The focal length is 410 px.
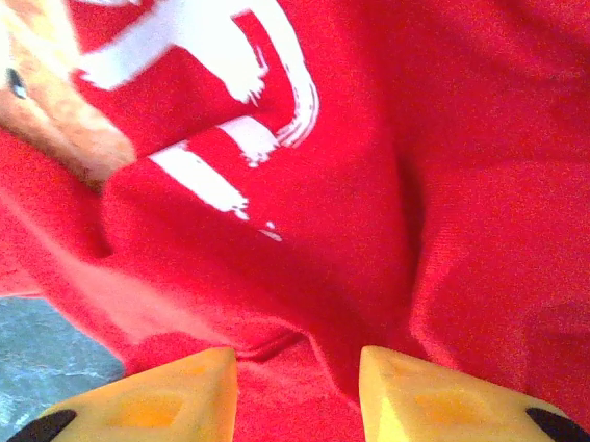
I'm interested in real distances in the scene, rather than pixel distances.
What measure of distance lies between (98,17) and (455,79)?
0.253 ft

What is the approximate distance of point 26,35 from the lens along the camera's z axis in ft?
0.311

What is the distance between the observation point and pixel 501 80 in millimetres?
82

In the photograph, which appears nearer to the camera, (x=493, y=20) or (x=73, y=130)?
(x=493, y=20)

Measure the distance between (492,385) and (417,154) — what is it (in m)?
0.049

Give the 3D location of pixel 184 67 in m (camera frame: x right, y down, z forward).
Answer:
(-0.028, -0.040, 0.104)

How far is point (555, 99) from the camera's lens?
0.080 metres

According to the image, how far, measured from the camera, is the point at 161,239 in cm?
10.4

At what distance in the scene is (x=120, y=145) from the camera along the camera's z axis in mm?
127

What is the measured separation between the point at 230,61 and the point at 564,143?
7.9 centimetres

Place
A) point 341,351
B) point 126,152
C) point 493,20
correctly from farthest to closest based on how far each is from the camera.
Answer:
1. point 126,152
2. point 341,351
3. point 493,20

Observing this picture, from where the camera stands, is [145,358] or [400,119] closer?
[400,119]

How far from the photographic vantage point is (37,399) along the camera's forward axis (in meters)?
0.228

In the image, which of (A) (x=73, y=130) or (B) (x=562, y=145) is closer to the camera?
(B) (x=562, y=145)

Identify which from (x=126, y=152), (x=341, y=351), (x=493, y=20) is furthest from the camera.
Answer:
(x=126, y=152)

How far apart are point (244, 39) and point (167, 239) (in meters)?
0.054

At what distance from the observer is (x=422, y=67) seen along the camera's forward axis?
0.085m

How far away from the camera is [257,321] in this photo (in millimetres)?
100

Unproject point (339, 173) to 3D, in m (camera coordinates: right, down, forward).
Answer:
(0.010, -0.011, 0.090)

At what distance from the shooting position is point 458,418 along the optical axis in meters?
0.073

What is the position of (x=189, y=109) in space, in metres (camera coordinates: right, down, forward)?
(-0.029, -0.031, 0.111)

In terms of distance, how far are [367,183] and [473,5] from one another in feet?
0.133
